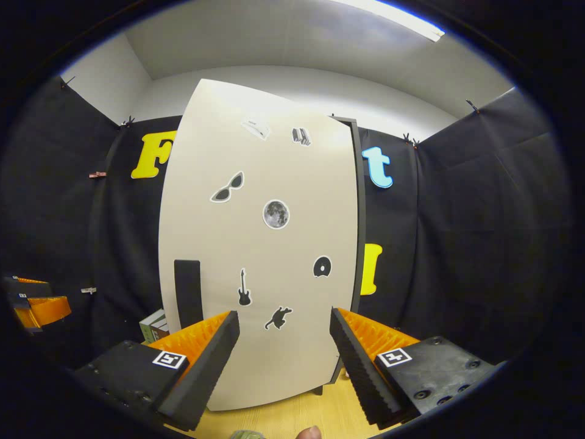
Is the spot at [146, 211] nearer the camera than the spot at [290, 162], or is it the reverse?
The spot at [290, 162]
For this photo, is the spot at [367, 350] or the spot at [397, 93] closer to the camera?
The spot at [367, 350]
What's the range from the camera to the spot at [422, 174]?
106.7 cm
Find the distance between the spot at [150, 258] and the camera.
57.8 cm
How far is the spot at [387, 95] from where the picture was taken?
126.5 cm
Work out how far the spot at [367, 350] is from the spot at [290, 162].
32.8 cm
